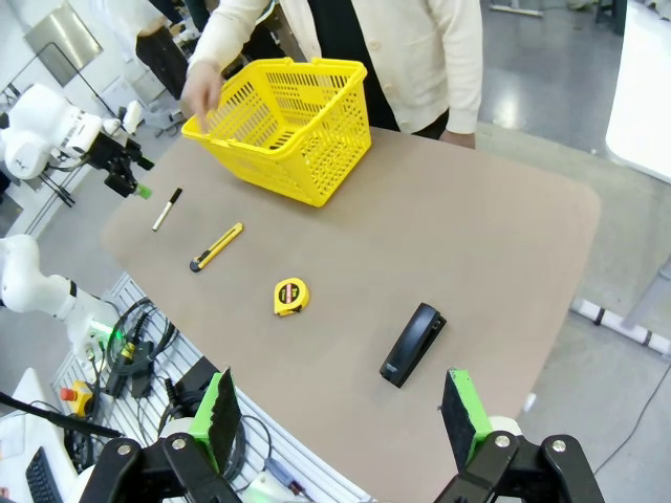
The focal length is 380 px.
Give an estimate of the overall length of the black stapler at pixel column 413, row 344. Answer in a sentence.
Tip to tip, the black stapler at pixel column 413, row 344 measures about 114 mm.

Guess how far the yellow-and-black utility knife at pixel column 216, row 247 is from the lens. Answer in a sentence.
The distance between the camera and the yellow-and-black utility knife at pixel column 216, row 247 comes out to 775 mm.

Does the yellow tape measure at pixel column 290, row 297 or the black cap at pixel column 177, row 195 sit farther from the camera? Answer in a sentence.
In terms of distance to the camera, between the yellow tape measure at pixel column 290, row 297 and the black cap at pixel column 177, row 195 the larger belongs to the black cap.

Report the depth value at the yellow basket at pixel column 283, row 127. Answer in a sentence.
In this image, the depth of the yellow basket at pixel column 283, row 127 is roughly 910 mm.

